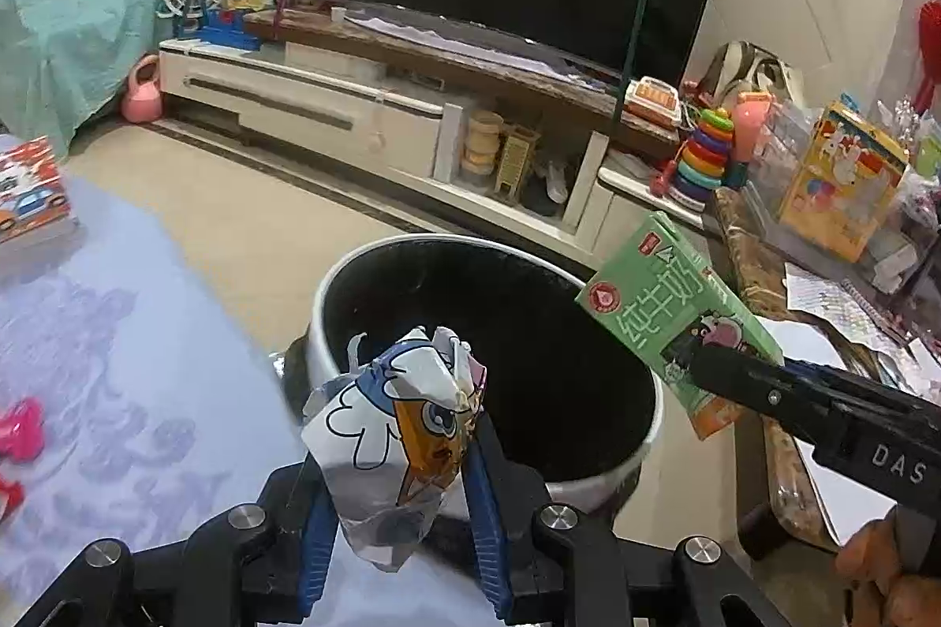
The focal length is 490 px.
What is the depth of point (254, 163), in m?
1.455
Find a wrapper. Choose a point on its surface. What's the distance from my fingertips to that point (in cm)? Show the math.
Where the fingertips would meet: at (398, 431), depth ≈ 13.1 cm
Wrapper: at (390, 432), depth ≈ 9.5 cm
Forward = object depth − fingertip depth = 9.5 − 13.1 = -3.6 cm
Right of the fingertips ≈ -0.2 cm
Down from the fingertips ≈ -0.9 cm
Total distance = √(forward² + right² + down²) = √((-3.6)² + (-0.2)² + (-0.9)²) = 3.7 cm
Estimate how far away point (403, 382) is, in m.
0.099
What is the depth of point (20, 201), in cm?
29.4
